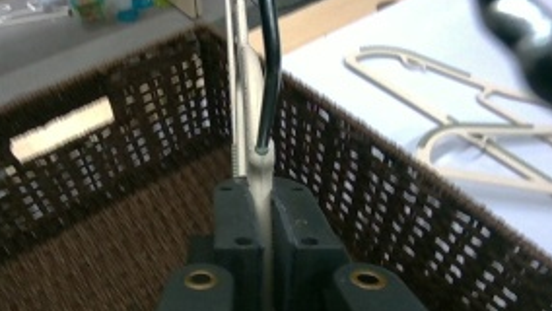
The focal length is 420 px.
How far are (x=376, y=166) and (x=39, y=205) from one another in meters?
0.253

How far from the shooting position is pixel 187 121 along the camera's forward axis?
0.375 m

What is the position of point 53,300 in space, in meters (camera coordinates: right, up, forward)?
(-0.162, -0.106, 0.284)

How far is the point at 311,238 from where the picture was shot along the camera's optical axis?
8.2cm

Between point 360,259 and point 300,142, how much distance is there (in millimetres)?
95

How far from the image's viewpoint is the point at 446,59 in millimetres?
509

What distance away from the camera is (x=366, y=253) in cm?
30.0

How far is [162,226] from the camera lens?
33.1 centimetres

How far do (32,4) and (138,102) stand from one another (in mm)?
2032

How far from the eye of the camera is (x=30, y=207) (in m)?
0.308

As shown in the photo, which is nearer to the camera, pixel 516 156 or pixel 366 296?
pixel 366 296

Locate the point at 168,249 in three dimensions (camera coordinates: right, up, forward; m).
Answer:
(-0.084, -0.073, 0.317)

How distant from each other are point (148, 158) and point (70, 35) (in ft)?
5.394

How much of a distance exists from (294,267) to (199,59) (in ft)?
0.975

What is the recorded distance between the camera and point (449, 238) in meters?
0.231

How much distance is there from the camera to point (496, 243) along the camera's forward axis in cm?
20.8

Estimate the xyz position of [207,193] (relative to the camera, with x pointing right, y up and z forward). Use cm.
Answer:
(-6.0, -3.3, 35.6)

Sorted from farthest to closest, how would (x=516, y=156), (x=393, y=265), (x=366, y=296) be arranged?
(x=516, y=156)
(x=393, y=265)
(x=366, y=296)

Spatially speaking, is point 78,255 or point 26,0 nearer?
point 78,255

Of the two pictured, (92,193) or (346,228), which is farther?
(92,193)

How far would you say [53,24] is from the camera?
1.798m

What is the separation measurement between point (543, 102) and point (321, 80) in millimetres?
217

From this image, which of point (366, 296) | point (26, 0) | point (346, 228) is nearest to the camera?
point (366, 296)
